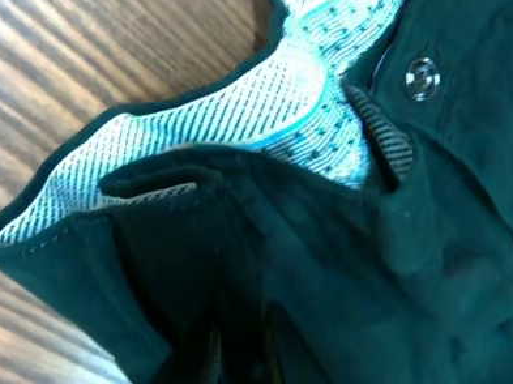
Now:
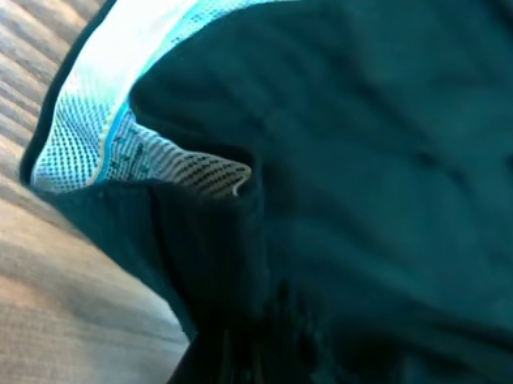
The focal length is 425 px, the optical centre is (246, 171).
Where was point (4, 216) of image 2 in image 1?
out of view
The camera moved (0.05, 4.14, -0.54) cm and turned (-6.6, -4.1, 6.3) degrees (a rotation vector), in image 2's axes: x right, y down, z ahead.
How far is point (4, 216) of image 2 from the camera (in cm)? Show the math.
In image 1: out of view, so can't triangulate
Depth ~ 14.9 cm
